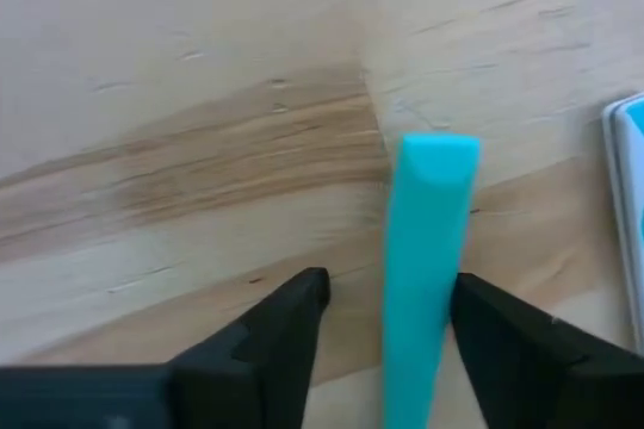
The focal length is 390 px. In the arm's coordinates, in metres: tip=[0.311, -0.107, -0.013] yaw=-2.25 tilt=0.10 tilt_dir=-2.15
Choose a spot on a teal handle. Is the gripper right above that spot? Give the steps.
Teal handle: pixel (423, 262)
Where the gripper would land: (384, 285)
Error right in the image ≈ 0.009 m
Error up in the image ≈ 0.010 m
Image right, in the arm's axes = (cos(yaw), sin(yaw)) = (cos(-2.25), sin(-2.25)) = (-0.628, -0.778)
Image up, in the arm's axes = (-sin(yaw), cos(yaw)) = (0.778, -0.628)
Move = error right × image right + error up × image up = 0.009 × (-0.628, -0.778) + 0.010 × (0.778, -0.628) = (0.002, -0.013) m
New position = tip + move = (0.311, -0.107) + (0.002, -0.013) = (0.313, -0.120) m
Length of the move = √(0.002² + (-0.013)²) = 0.013 m
Lined up (within 0.02 m)? 0.013 < 0.02, so yes
